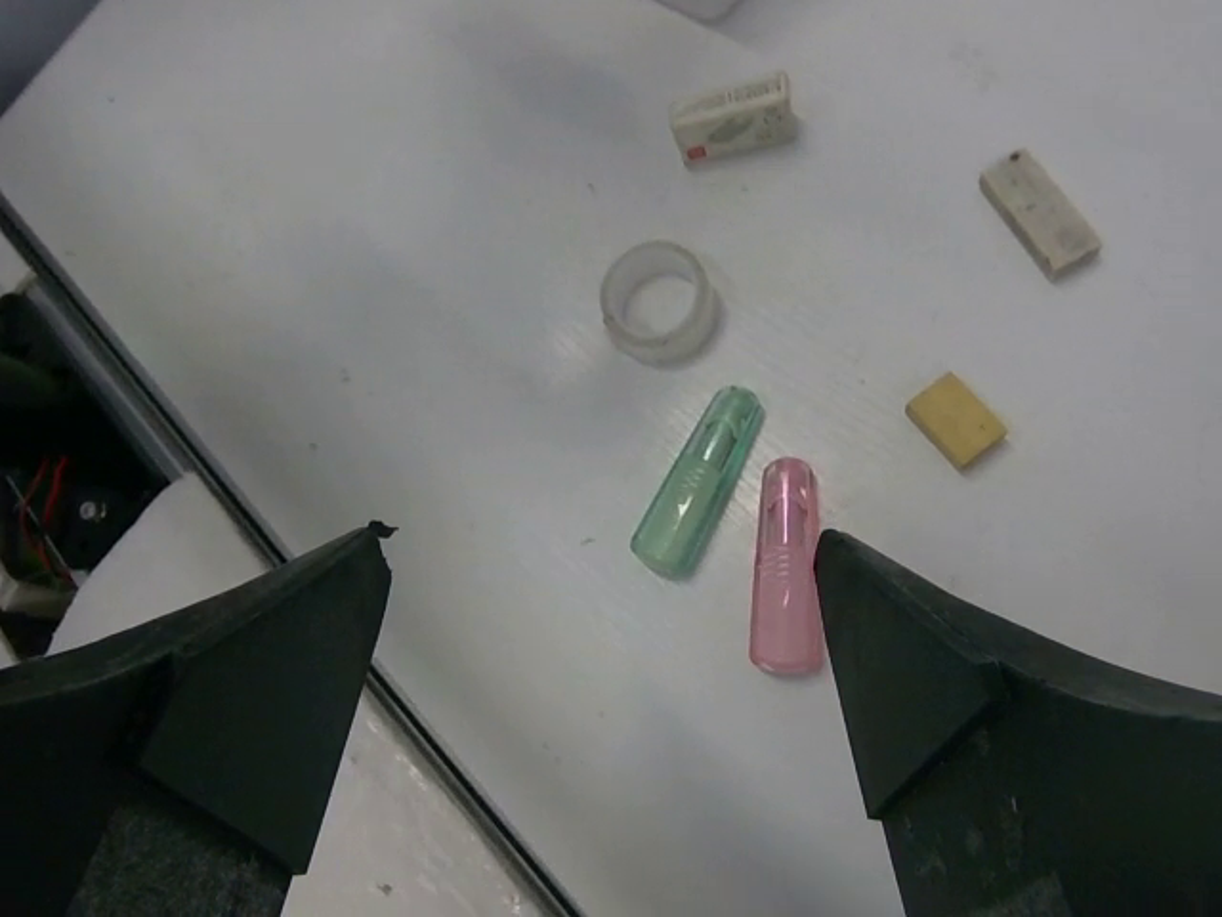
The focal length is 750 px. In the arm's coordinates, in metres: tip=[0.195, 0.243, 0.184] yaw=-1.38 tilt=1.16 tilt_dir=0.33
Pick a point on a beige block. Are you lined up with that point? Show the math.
Beige block: at (957, 421)
Going straight down, the gripper lands at: (742, 607)
Offset right in the picture ≈ 0.087 m
Offset up in the picture ≈ 0.068 m
Picture right, in the arm's axes = (cos(yaw), sin(yaw)) = (cos(-1.38), sin(-1.38)) = (0.190, -0.982)
Picture up, in the arm's axes = (-sin(yaw), cos(yaw)) = (0.982, 0.190)
Move = offset right × picture right + offset up × picture up = 0.087 × (0.190, -0.982) + 0.068 × (0.982, 0.190) = (0.083, -0.073) m
Goal = tip + move = (0.195, 0.243) + (0.083, -0.073) = (0.278, 0.170) m
Distance to move = √(0.083² + (-0.073)²) = 0.111 m
Lined up (within 0.02 m)? 0.111 ≥ 0.02, so no
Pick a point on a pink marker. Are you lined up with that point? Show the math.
Pink marker: at (787, 629)
Going straight down, the gripper lands at: (742, 607)
Offset right in the picture ≈ 0.019 m
Offset up in the picture ≈ -0.010 m
Picture right, in the arm's axes = (cos(yaw), sin(yaw)) = (cos(-1.38), sin(-1.38)) = (0.190, -0.982)
Picture up, in the arm's axes = (-sin(yaw), cos(yaw)) = (0.982, 0.190)
Move = offset right × picture right + offset up × picture up = 0.019 × (0.190, -0.982) + (-0.010) × (0.982, 0.190) = (-0.006, -0.021) m
Goal = tip + move = (0.195, 0.243) + (-0.006, -0.021) = (0.189, 0.222) m
Distance to move = √((-0.006)² + (-0.021)²) = 0.022 m
Lined up (within 0.02 m)? 0.022 ≥ 0.02, so no
